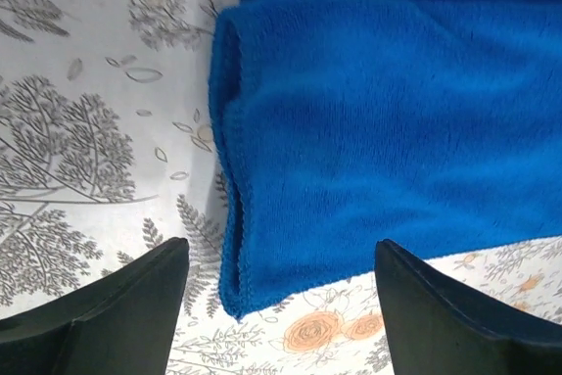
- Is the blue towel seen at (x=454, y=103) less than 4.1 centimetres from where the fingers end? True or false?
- False.
